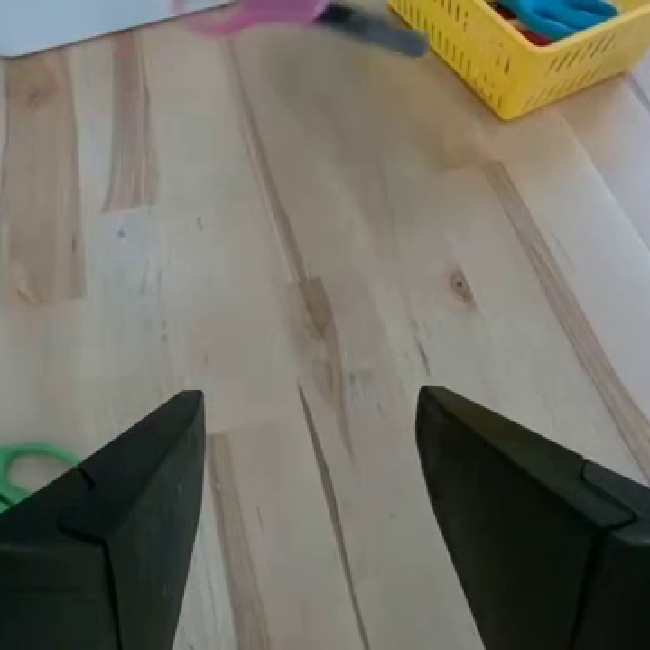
The yellow basket at (x=520, y=74): left or right of the hand? Return JSON. Answer: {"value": "right"}
The yellow basket at (x=520, y=74) — how far ahead of the fingertips along the approach axis, in cm? Round it. Return JSON. Answer: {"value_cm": 21}
